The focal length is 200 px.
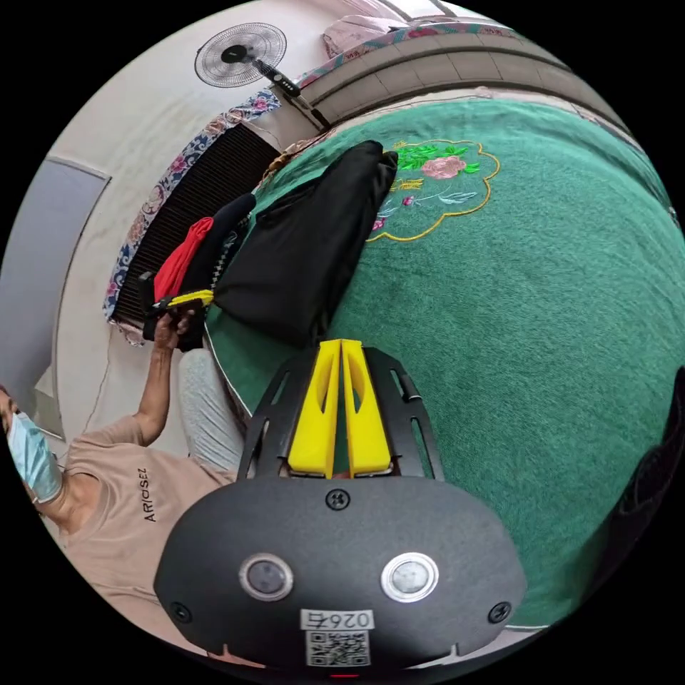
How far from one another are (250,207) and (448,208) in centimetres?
70.2

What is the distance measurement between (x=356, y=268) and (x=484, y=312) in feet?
0.50

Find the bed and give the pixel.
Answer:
(535, 285)

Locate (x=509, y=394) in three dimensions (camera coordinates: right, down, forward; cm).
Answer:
(11.2, 3.2, 10.5)

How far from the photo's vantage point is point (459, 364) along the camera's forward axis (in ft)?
0.44

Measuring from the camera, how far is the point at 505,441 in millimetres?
97

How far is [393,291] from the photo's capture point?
0.621 feet

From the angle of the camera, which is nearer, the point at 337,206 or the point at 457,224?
the point at 457,224

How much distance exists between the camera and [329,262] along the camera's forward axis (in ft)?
0.77

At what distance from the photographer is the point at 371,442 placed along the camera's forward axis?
6.5 cm

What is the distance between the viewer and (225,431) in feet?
1.34

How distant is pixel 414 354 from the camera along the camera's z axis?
159mm

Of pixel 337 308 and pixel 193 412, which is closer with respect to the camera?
pixel 337 308

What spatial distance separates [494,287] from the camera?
5.03 inches

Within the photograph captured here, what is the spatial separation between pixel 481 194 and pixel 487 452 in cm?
24.0

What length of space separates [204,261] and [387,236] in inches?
22.89

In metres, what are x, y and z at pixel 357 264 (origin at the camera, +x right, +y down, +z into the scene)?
(0.017, -0.100, 0.233)

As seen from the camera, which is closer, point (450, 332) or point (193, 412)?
point (450, 332)
